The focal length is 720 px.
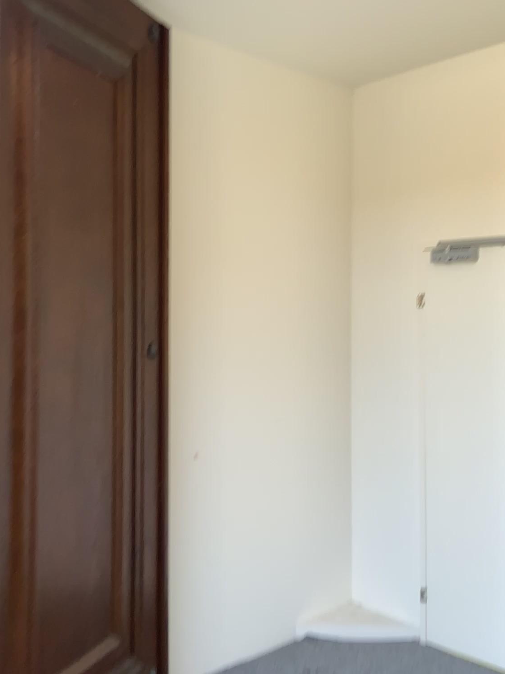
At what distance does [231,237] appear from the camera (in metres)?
3.46

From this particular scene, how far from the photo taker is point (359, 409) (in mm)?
4067

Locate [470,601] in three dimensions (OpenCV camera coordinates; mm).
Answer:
(1058, 1277, 3585)

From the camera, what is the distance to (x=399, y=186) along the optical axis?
3828 millimetres

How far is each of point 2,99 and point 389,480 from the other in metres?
2.81

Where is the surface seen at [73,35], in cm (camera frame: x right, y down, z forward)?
(-59, -100, 231)

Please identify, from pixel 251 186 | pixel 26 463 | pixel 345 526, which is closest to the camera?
pixel 26 463

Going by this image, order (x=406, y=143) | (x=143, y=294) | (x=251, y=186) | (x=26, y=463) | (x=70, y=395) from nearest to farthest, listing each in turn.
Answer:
(x=26, y=463) → (x=70, y=395) → (x=143, y=294) → (x=251, y=186) → (x=406, y=143)

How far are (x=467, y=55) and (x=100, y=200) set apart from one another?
6.83 ft

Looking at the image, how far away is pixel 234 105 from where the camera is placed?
344 centimetres

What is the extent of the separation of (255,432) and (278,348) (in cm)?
44

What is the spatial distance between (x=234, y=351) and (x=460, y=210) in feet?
4.36

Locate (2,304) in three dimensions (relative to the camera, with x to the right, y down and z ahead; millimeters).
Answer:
(-718, -93, 2047)

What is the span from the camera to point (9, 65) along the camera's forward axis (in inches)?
80.0

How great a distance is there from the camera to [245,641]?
3592mm

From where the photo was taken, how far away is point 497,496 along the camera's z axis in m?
3.46

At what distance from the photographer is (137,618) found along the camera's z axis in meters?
2.79

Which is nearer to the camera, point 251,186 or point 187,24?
point 187,24

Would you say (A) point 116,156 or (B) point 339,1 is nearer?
(A) point 116,156

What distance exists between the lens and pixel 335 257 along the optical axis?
4.01 m

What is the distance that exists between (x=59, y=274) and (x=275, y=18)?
1596 millimetres

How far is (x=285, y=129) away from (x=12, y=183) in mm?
1945

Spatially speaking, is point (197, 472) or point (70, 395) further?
point (197, 472)
